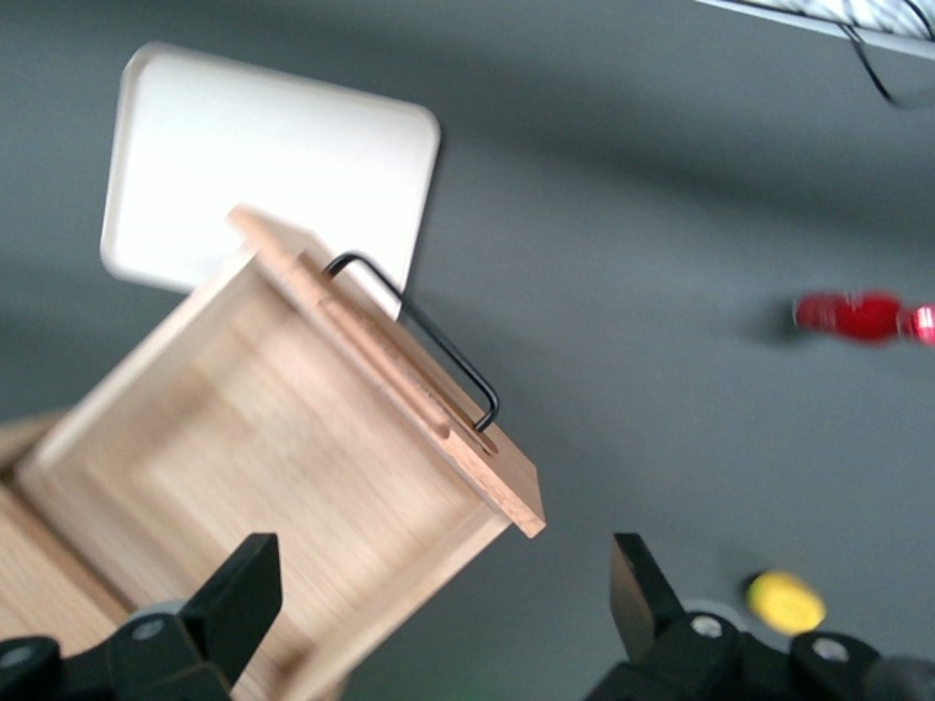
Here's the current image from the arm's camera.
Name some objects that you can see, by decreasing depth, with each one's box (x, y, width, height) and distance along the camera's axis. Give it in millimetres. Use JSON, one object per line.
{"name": "white rectangular tray", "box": [101, 44, 339, 248], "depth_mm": 672}
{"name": "yellow round lid", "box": [747, 570, 80, 65], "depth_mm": 653}
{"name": "red bottle", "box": [793, 291, 142, 54], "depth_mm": 518}
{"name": "wooden drawer box", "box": [16, 209, 529, 492], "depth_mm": 487}

